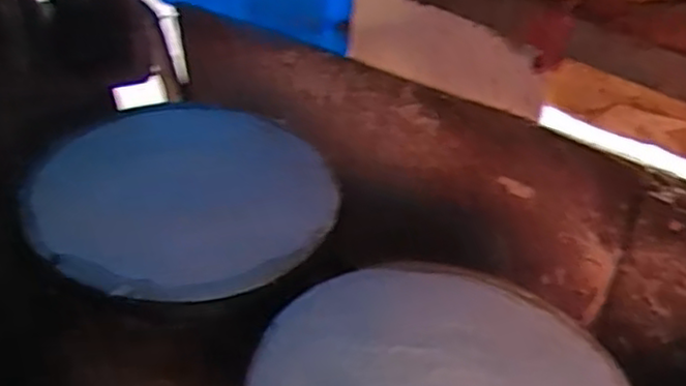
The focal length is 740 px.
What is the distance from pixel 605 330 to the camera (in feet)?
3.377

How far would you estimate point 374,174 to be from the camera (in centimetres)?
118.9

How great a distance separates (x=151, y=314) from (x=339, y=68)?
49.5cm

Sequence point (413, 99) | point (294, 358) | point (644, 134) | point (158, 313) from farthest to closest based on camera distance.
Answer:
1. point (413, 99)
2. point (644, 134)
3. point (158, 313)
4. point (294, 358)

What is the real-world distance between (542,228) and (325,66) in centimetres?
40.3

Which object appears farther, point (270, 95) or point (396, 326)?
point (270, 95)

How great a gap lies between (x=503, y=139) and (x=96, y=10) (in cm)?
62.7

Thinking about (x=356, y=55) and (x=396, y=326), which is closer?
(x=396, y=326)

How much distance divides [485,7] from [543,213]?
0.306 m

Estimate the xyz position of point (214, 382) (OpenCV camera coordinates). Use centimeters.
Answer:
(-15.2, 22.5, 87.5)

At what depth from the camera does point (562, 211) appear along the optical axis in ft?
3.295

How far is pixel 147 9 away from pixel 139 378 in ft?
2.213

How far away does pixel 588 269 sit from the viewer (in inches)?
40.27

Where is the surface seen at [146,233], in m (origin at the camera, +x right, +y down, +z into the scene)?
(-0.222, 0.046, 0.832)

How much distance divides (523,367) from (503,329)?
0.048 m

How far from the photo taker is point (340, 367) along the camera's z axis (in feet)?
2.319

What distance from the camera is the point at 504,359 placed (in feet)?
2.404

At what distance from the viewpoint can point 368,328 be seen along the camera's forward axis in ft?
2.454

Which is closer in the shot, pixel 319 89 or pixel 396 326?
pixel 396 326

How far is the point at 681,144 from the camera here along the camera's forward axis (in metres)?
0.876

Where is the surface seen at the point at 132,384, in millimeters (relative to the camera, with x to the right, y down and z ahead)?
(-251, 229, 883)

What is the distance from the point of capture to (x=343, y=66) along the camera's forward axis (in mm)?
1111

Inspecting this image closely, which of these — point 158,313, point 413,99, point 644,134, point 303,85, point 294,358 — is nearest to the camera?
point 294,358
